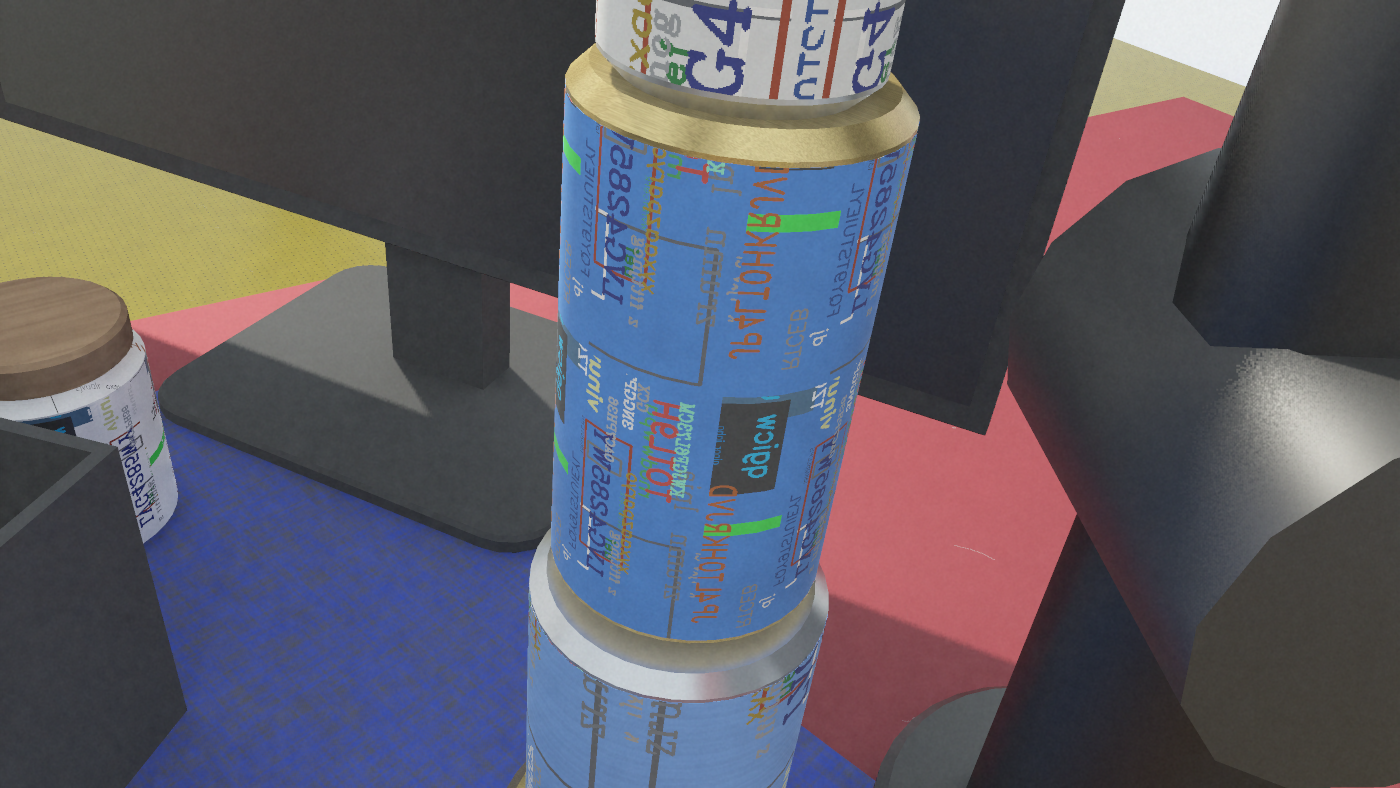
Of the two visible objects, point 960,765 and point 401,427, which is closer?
point 960,765

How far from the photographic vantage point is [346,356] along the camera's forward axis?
0.556 meters

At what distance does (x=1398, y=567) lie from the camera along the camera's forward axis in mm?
190

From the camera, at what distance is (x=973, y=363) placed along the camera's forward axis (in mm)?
414

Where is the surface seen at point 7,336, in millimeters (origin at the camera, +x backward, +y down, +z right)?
(-388, -21, -251)

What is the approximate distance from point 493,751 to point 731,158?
27.9 centimetres

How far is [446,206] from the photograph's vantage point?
48.1 cm

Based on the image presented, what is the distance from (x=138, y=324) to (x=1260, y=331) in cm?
55.7

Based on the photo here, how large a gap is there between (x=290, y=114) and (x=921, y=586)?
1.174ft

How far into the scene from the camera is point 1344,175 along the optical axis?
0.186m

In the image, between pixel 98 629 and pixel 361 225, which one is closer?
pixel 98 629

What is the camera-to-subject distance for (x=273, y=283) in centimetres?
237.1

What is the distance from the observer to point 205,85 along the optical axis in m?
0.503

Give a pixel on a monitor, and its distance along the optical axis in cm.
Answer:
[481,201], 47.2 cm

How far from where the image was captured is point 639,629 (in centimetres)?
23.7

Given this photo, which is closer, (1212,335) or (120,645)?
(1212,335)

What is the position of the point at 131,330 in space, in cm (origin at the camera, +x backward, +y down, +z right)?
(-41.5, -2.5, -22.0)

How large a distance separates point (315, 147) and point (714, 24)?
0.381m
